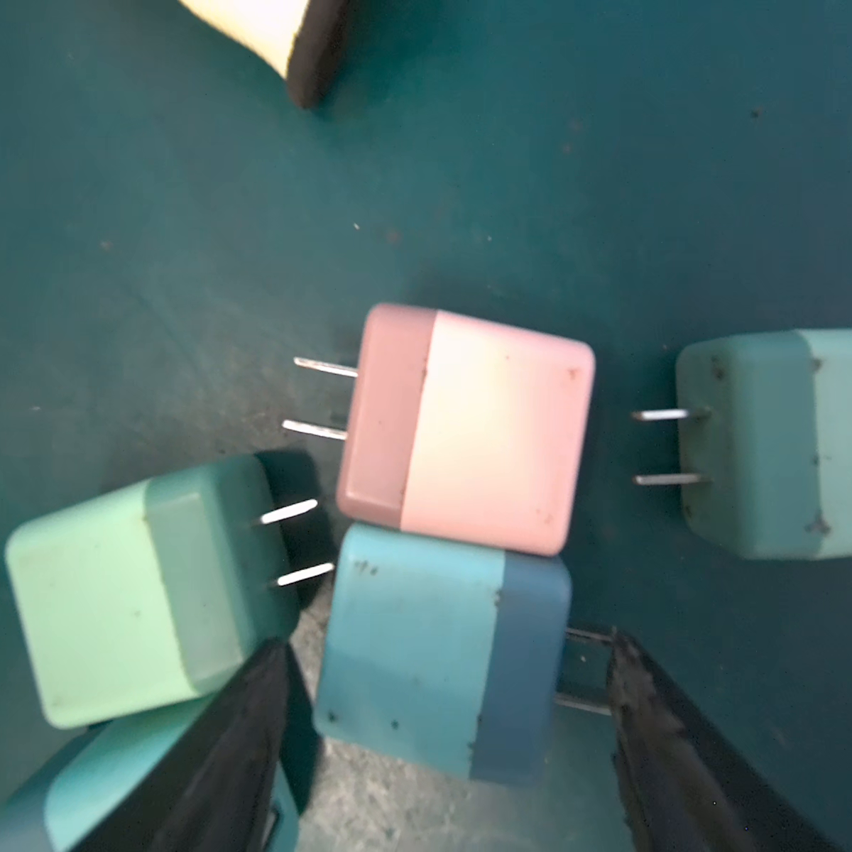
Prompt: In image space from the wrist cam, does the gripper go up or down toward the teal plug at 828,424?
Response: up

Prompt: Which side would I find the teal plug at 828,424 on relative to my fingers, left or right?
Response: right

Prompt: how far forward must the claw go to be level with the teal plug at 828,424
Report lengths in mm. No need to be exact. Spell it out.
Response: twenty millimetres

